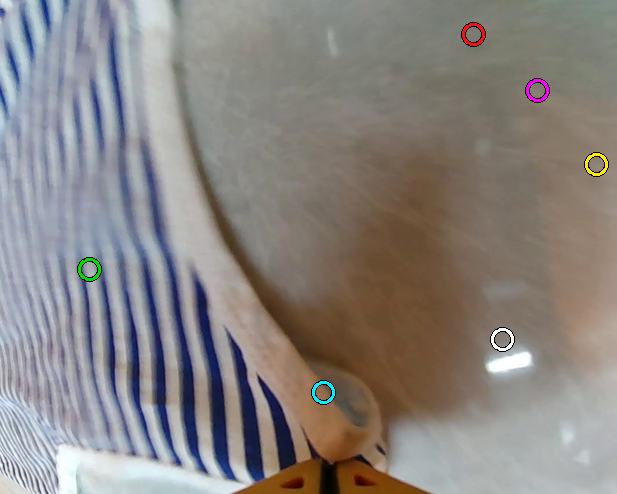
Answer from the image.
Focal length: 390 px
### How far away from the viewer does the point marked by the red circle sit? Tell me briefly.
Maybe 2.9 in.

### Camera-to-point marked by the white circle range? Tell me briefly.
Maybe 3.4 in.

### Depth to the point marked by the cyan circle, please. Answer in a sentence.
That's 3.7 in.

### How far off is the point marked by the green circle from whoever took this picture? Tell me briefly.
4.5 in or so.

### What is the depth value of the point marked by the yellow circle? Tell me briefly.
Roughly 2.9 in from the viewpoint.

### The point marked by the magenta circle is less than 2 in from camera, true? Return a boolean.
false

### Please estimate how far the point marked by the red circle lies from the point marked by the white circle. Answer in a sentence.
That's roughly 2.9 in.

